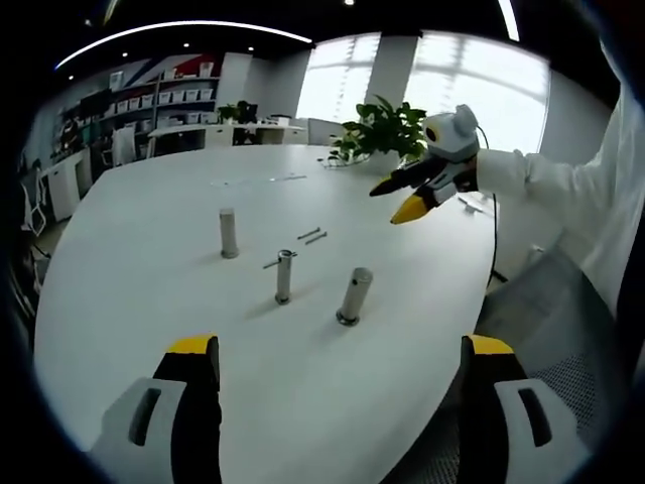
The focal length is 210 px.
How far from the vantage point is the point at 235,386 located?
0.135 m

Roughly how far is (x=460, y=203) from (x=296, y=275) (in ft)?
3.077

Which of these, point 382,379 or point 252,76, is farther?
point 252,76

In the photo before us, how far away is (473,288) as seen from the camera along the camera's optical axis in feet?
1.056

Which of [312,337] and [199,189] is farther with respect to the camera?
[199,189]

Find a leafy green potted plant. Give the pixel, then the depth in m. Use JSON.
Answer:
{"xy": [382, 126], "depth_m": 0.796}

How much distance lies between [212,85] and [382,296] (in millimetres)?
5667

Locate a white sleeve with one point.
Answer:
(524,175)

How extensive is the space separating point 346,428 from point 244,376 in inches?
3.75

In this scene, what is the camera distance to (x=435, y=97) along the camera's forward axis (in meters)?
1.930

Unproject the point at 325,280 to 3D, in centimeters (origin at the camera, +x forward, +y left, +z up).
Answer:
(27.2, 1.4, -4.5)

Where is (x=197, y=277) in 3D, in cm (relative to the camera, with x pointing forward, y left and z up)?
(22.1, 17.0, -3.9)

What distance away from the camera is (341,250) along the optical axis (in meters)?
0.337

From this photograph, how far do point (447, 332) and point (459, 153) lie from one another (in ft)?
0.774

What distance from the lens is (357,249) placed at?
1.152 feet

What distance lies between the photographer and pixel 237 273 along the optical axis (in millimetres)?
245

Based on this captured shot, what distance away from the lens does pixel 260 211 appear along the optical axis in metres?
0.393

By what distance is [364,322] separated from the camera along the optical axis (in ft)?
0.746

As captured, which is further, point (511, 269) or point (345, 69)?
point (345, 69)
